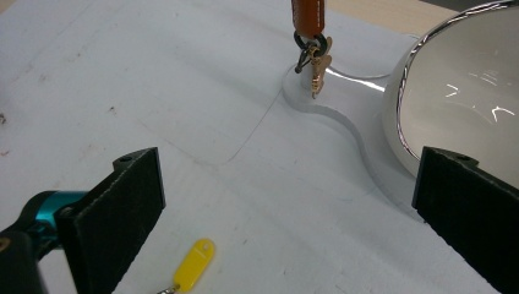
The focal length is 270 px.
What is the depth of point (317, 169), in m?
0.254
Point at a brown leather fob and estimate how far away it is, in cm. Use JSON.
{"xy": [307, 12], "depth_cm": 16.8}
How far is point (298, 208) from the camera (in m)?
0.243
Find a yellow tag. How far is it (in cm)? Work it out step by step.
Position in the image: (191, 265)
Edge pixels: (184, 260), (202, 272)
Apparent span = √((202 - 184)² + (272 - 260)²) = 22 px
Physical span ≈ 2.0 cm
Distance = focal length × physical span / apparent span = 270 × 2.0 / 22 = 24.5 cm
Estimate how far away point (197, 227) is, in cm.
24.9
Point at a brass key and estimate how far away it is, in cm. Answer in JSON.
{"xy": [317, 66], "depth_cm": 21.7}
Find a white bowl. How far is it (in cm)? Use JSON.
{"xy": [465, 116], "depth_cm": 23.2}
